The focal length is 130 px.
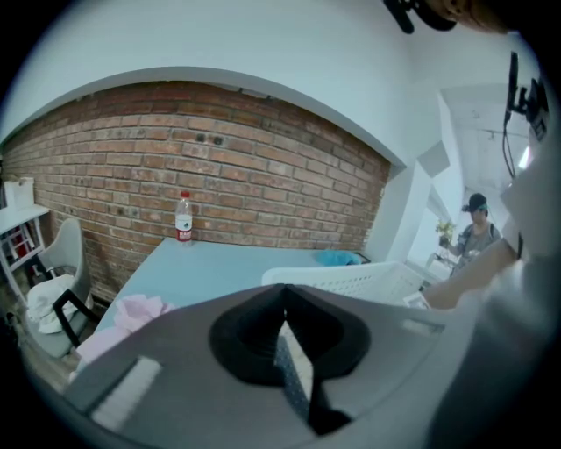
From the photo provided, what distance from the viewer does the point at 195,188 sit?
1.579ft

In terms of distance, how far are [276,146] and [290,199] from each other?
0.249m

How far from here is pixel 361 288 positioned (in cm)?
25.0

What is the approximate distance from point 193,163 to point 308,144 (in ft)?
1.658

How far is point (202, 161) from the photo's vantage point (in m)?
0.460

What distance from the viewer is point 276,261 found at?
1.844 feet

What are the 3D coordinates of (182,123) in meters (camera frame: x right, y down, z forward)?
(-0.392, -0.383, 0.383)

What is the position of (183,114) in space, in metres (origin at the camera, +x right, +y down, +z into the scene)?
(-0.390, -0.420, 0.371)

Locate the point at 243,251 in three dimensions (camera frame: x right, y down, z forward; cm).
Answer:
(-17.3, 14.4, 57.7)

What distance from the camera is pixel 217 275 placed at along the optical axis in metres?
0.398

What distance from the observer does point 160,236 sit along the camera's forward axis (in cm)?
48.4

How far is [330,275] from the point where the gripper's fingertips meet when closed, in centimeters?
12.6

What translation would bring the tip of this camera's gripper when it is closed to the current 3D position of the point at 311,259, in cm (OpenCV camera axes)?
(14.5, 14.9, 53.8)

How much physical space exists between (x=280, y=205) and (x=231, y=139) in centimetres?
35.5

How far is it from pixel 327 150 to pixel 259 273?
639 mm

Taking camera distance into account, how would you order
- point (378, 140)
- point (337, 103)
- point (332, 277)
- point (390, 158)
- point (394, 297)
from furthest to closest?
1. point (390, 158)
2. point (378, 140)
3. point (337, 103)
4. point (394, 297)
5. point (332, 277)

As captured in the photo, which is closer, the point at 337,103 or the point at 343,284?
the point at 343,284

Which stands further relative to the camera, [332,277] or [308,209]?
[308,209]

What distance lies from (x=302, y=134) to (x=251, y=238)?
1.776 ft

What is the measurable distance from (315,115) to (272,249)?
2.267ft

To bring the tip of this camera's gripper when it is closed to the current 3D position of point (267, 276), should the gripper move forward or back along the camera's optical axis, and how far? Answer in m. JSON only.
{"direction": "forward", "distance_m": 0.054}

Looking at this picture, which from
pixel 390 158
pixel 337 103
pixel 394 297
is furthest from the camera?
pixel 390 158

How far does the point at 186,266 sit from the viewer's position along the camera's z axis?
38.6 cm

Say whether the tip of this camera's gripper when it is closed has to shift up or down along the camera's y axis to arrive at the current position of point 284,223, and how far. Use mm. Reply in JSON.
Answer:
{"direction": "up", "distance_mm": 35}

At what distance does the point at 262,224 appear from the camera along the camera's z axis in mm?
617

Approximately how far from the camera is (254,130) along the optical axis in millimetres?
480

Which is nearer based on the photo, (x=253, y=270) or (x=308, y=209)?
(x=253, y=270)
